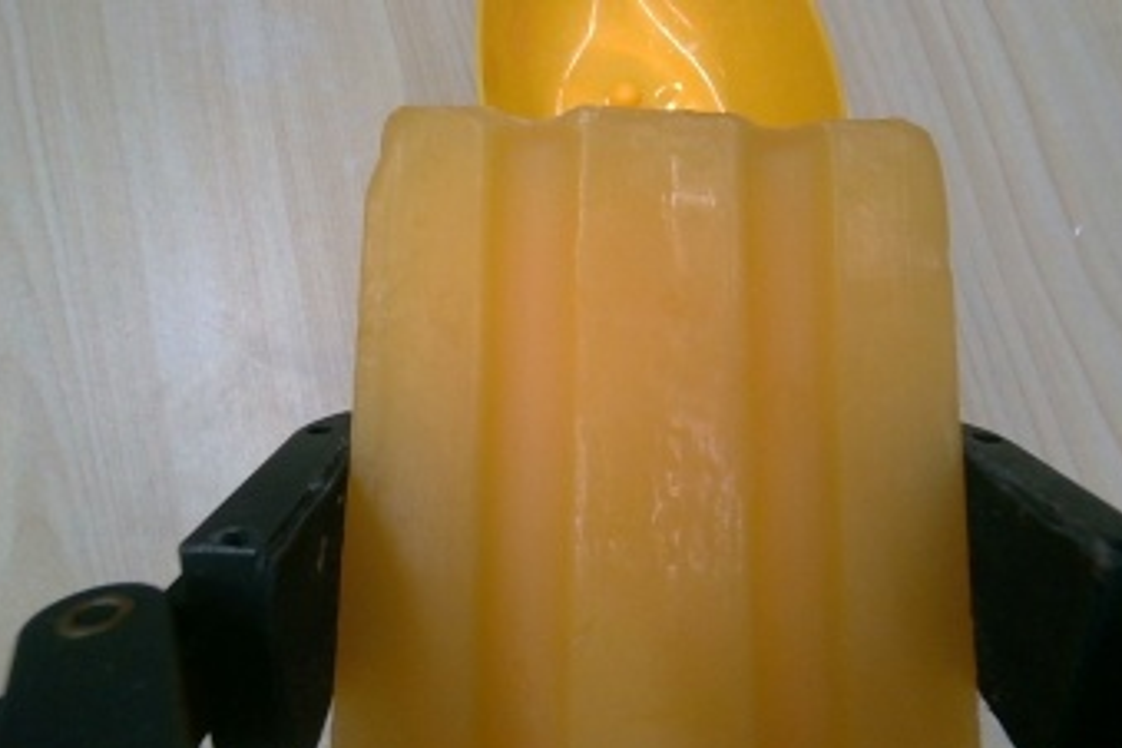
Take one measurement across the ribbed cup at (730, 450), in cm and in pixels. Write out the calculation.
Actual size ≈ 6.6 cm
Edge pixels: (352, 450), (961, 450)
Size in the image = 961 - 352 = 609 px
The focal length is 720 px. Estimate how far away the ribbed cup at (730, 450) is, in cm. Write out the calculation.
Distance = focal length × actual size / size in the image = 720 × 6.6 / 609 = 7.8 cm
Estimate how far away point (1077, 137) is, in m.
0.22
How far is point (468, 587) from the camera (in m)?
0.07
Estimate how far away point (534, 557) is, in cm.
7.4
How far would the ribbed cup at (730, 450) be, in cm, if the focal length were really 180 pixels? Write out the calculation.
Distance = focal length × actual size / size in the image = 180 × 6.6 / 609 = 2.0 cm
